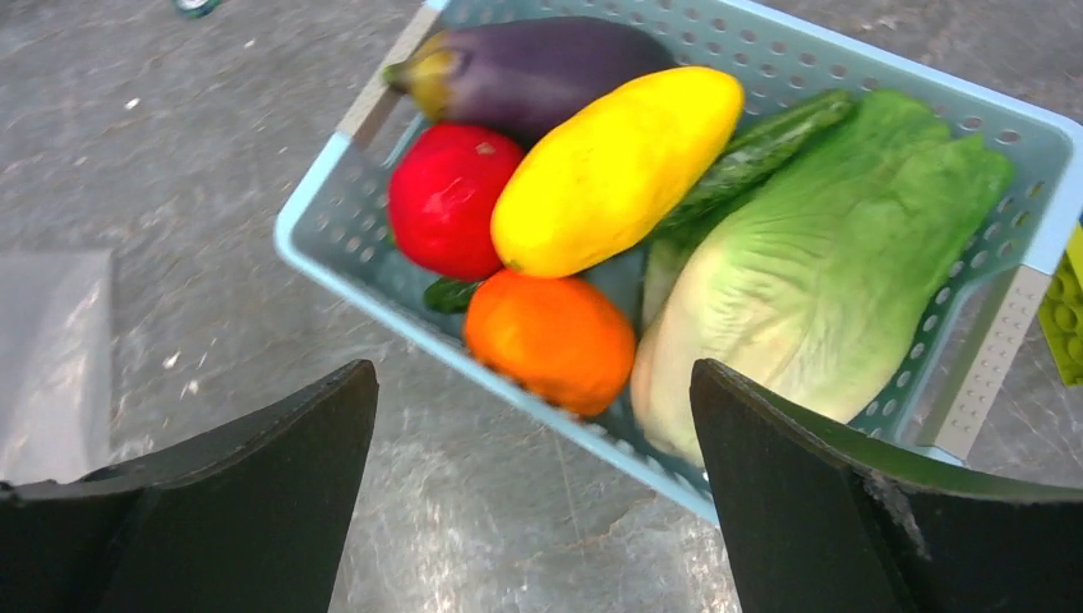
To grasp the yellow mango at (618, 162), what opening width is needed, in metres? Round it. 0.05 metres
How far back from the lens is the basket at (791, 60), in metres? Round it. 0.26 metres
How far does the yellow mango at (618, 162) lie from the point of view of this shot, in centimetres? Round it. 21 centimetres
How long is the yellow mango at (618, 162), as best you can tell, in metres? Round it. 0.12 metres
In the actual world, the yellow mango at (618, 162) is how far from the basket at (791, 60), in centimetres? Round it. 12 centimetres
